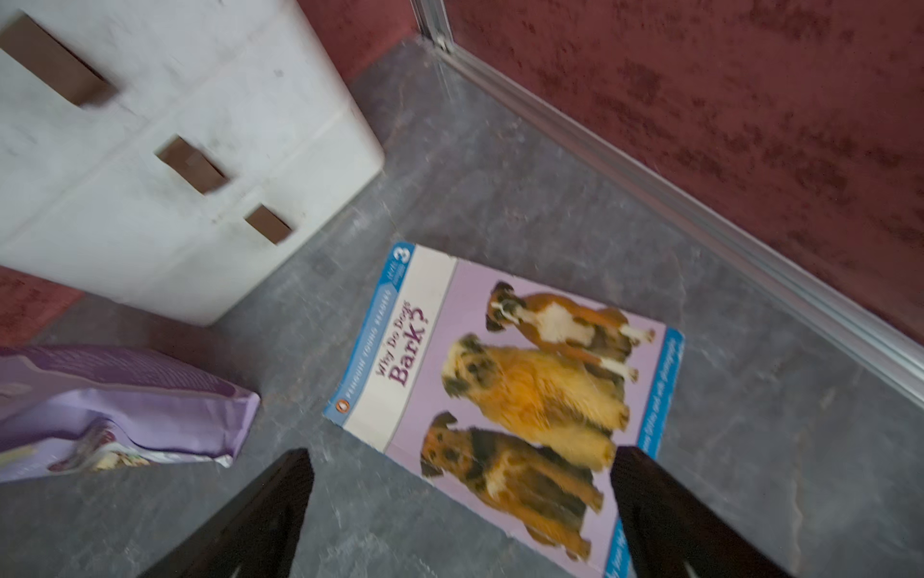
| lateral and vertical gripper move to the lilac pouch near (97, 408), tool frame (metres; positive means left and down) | +0.215, +0.061 |
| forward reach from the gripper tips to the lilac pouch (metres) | 0.077 |
